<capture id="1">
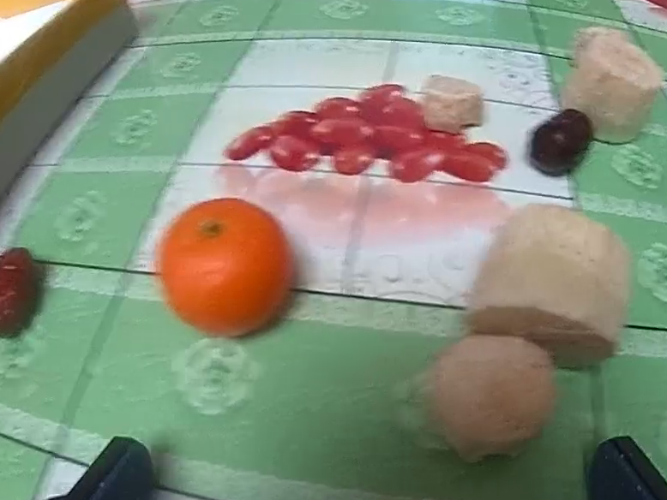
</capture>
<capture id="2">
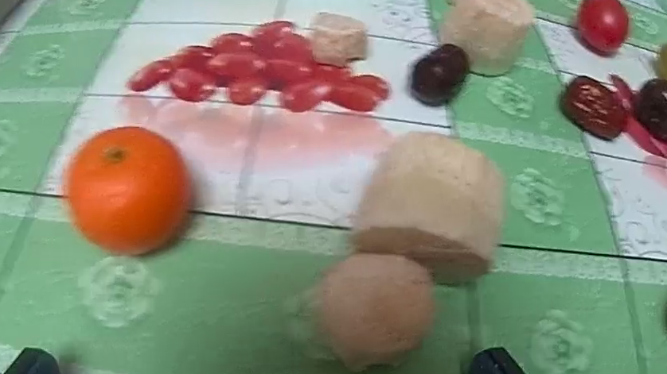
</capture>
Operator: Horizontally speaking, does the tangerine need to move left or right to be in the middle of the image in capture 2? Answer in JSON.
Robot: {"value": "right"}
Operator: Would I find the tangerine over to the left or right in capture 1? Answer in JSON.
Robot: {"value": "left"}
